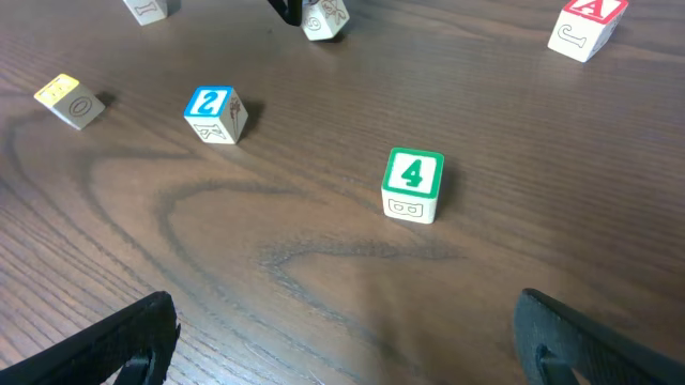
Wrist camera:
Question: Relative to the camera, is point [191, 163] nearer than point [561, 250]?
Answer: nope

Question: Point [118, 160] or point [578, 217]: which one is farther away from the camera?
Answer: In terms of distance to the camera, between point [118, 160] and point [578, 217] the larger belongs to point [118, 160].

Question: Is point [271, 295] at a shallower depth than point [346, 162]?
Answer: yep

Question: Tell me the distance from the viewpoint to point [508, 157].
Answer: The camera is separated from point [508, 157] by 21.7 centimeters.

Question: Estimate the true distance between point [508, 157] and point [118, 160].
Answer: A string stretched from point [508, 157] to point [118, 160] would measure 28.7 centimeters.

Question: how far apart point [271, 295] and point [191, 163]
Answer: Point [271, 295] and point [191, 163] are 12.4 centimeters apart.

